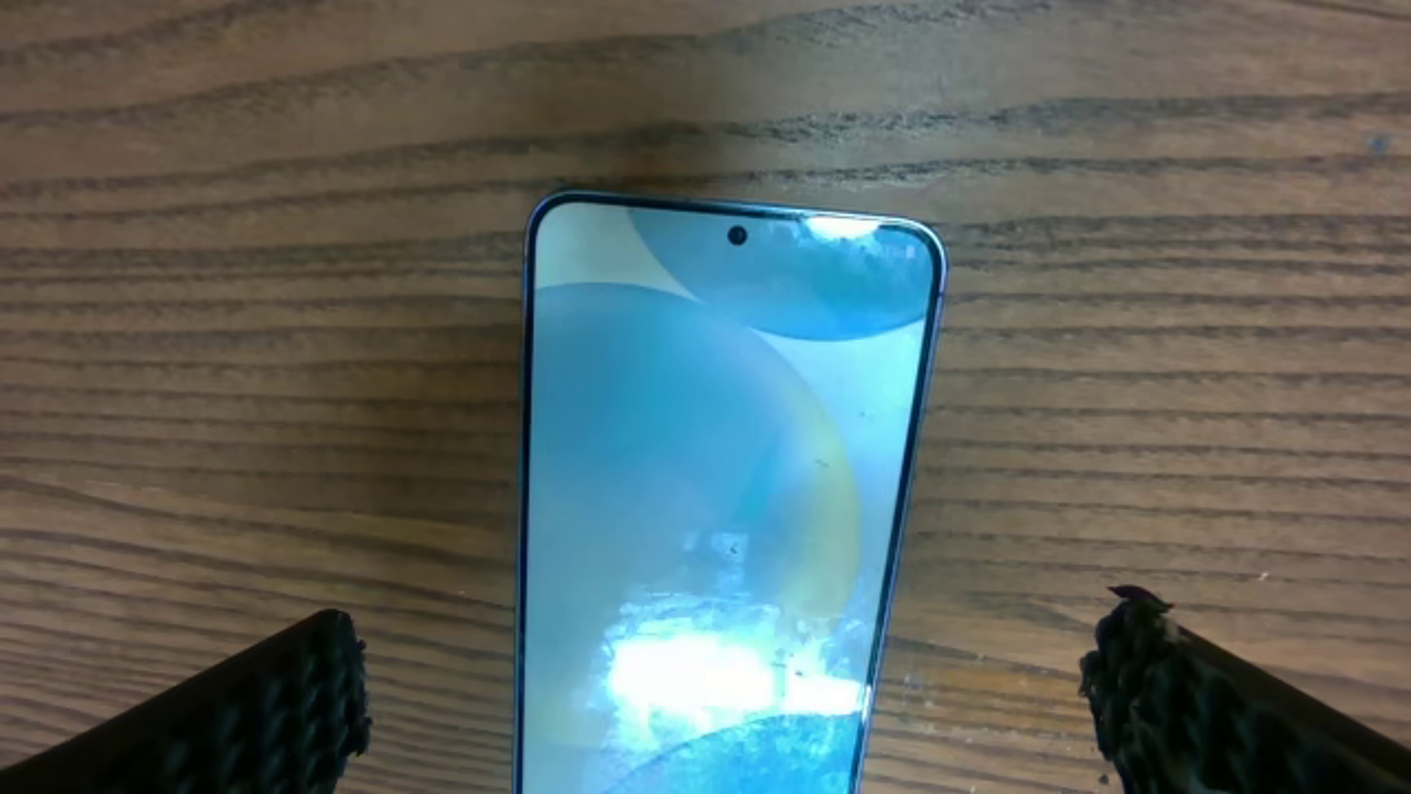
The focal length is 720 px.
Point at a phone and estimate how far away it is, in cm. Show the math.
Location: (733, 320)
Opposite edges: (520, 491), (906, 501)
Apparent size = sqrt((906 - 520)**2 + (501 - 491)**2) = 386 px
Real size ~ 7.7 cm
Distance from the camera = focal length * real size / apparent size = 720 * 7.7 / 386 = 14.4 cm
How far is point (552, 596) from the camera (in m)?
0.148
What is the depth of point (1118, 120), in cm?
13.2
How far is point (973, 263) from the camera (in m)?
0.138
